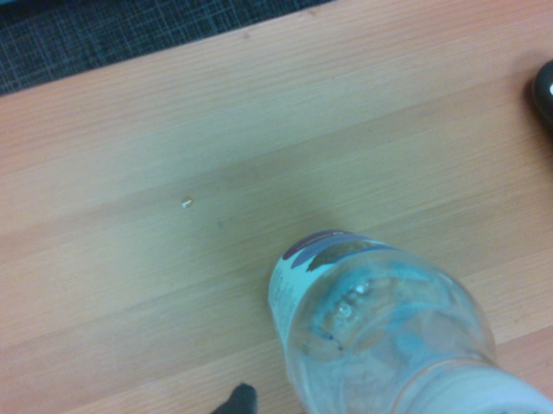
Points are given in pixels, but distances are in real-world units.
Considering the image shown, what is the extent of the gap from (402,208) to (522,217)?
0.231 ft

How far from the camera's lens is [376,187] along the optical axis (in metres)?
0.291

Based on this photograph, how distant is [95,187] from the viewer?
0.275m

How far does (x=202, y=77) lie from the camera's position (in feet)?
0.914

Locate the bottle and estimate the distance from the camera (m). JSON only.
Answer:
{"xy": [379, 329], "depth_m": 0.145}

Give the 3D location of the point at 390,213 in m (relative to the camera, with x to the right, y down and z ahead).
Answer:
(0.063, 0.006, 0.292)

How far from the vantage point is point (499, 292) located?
0.300 metres

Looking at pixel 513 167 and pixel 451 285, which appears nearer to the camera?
pixel 451 285

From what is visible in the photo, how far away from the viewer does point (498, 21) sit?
296mm

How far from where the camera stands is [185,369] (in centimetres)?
28.3

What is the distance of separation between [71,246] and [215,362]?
9.8cm

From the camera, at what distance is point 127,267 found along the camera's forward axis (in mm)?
278

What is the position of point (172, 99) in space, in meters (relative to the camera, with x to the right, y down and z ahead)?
(-0.056, -0.054, 0.277)

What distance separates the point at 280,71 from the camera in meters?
0.283

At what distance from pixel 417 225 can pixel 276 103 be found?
104mm

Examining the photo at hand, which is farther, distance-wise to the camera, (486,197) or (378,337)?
(486,197)

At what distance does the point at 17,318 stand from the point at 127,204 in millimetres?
81
